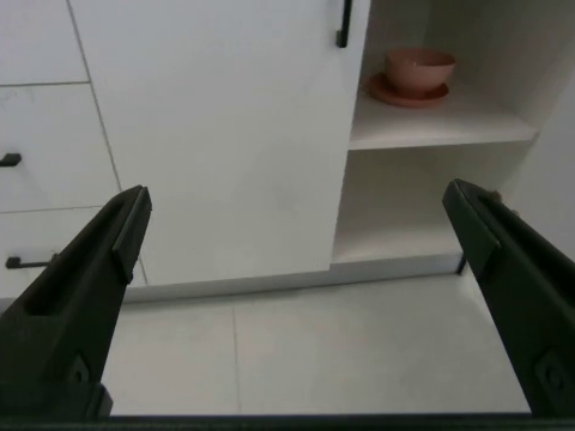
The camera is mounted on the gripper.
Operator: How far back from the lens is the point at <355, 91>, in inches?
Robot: 24.7
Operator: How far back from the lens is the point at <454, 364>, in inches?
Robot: 32.7
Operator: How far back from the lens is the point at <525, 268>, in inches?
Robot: 3.7
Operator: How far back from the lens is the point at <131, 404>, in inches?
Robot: 28.5
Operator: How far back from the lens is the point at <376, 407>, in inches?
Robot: 29.3
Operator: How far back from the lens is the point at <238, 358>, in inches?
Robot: 31.9
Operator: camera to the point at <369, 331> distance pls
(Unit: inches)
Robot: 34.6
